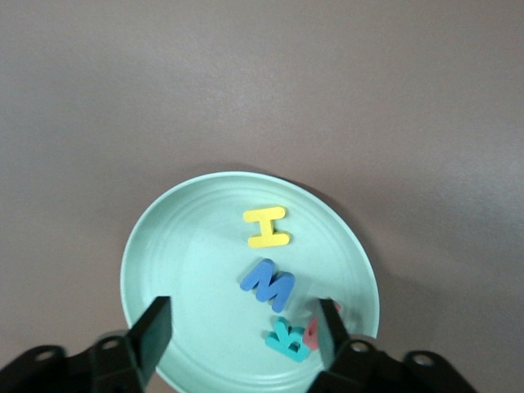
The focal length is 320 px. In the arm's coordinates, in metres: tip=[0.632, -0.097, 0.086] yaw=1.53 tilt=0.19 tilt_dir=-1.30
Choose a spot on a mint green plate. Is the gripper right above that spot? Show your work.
Mint green plate: at (188, 253)
Going straight down, the gripper lands at: (271, 264)
Offset right in the picture ≈ -0.071 m
Offset up in the picture ≈ 0.004 m
Picture right, in the arm's axes = (cos(yaw), sin(yaw)) = (cos(1.53), sin(1.53)) = (0.041, 0.999)
Picture up, in the arm's axes = (-sin(yaw), cos(yaw)) = (-0.999, 0.041)
Move = offset right × picture right + offset up × picture up = -0.071 × (0.041, 0.999) + 0.004 × (-0.999, 0.041) = (-0.007, -0.071) m
Target = tip + move = (0.632, -0.097) + (-0.007, -0.071) = (0.625, -0.168) m
Distance to move = √((-0.007)² + (-0.071)²) = 0.071 m
Lined up (within 0.02 m)? 0.071 ≥ 0.02, so no
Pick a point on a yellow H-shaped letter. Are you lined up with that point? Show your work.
Yellow H-shaped letter: at (268, 237)
Going straight down, the gripper lands at: (271, 264)
Offset right in the picture ≈ -0.003 m
Offset up in the picture ≈ 0.021 m
Picture right, in the arm's axes = (cos(yaw), sin(yaw)) = (cos(1.53), sin(1.53)) = (0.041, 0.999)
Picture up, in the arm's axes = (-sin(yaw), cos(yaw)) = (-0.999, 0.041)
Move = offset right × picture right + offset up × picture up = -0.003 × (0.041, 0.999) + 0.021 × (-0.999, 0.041) = (-0.021, -0.002) m
Target = tip + move = (0.632, -0.097) + (-0.021, -0.002) = (0.611, -0.099) m
Distance to move = √((-0.021)² + (-0.002)²) = 0.021 m
Lined up (within 0.02 m)? 0.021 ≥ 0.02, so no
